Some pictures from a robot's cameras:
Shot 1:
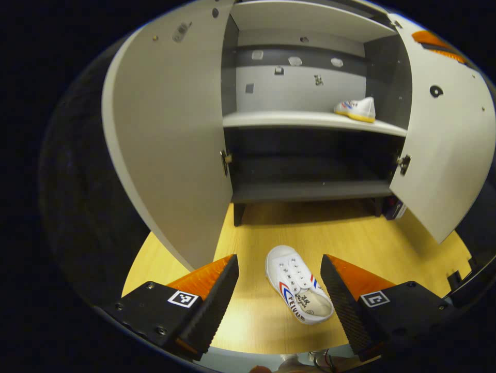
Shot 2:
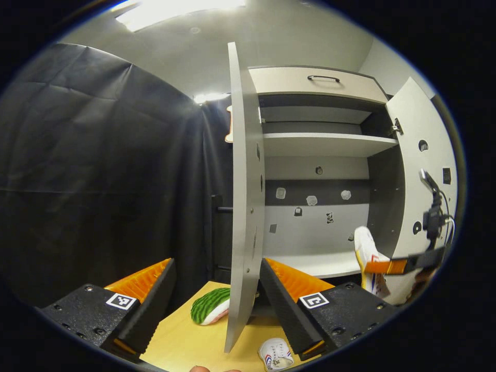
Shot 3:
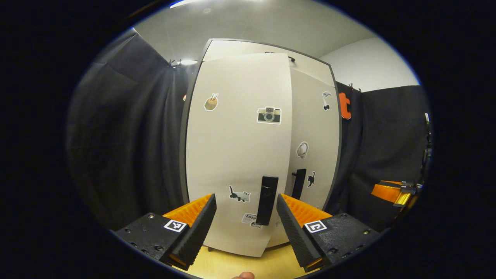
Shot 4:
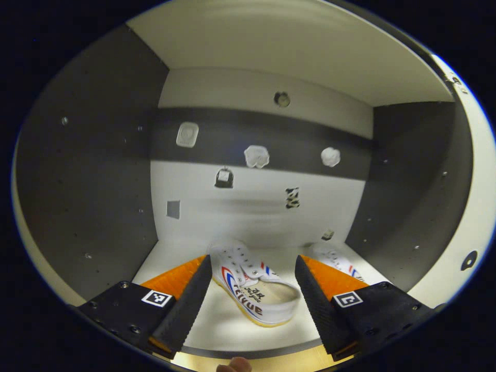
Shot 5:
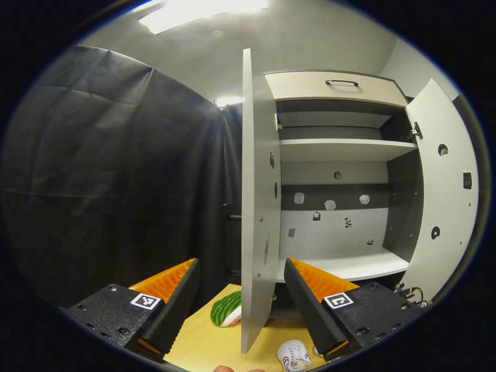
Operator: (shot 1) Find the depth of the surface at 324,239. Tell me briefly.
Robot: Approximately 15 in.
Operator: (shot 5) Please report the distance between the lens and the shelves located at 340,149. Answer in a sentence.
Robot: I'd estimate 16 in.
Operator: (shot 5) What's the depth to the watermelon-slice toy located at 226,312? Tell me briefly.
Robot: Close to 19 in.
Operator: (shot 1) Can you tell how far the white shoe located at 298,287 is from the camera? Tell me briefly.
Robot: 9 in or so.
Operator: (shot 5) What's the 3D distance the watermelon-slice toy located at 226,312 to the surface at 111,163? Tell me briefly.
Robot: Best guess: 31 in.
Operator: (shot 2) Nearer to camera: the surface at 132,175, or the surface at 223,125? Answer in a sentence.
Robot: That's the surface at 132,175.
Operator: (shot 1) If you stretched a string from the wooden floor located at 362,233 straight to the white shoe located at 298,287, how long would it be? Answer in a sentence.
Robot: My estimate is 11 in.
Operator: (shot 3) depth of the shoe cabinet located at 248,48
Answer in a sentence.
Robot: It's roughly 13 in from the lens.
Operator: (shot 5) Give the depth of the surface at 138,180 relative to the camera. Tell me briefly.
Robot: Approximately 21 in.
